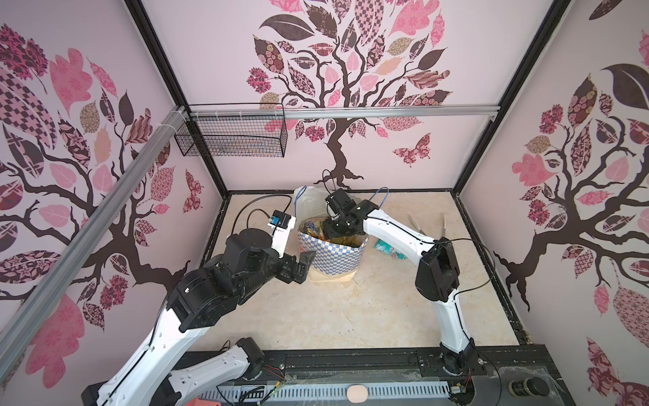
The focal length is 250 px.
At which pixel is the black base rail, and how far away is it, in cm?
(484, 381), 74.0 cm
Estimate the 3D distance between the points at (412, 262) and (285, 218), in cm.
31.6
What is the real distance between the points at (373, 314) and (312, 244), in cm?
34.6
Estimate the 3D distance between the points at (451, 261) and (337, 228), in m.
0.35
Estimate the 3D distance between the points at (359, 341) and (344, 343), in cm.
5.2
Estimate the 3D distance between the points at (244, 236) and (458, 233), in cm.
97.1
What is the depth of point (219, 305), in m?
0.38
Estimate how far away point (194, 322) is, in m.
0.37
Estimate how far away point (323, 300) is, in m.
0.90
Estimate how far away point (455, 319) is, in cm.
60.4
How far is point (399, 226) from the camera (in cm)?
60.1
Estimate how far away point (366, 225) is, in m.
0.64
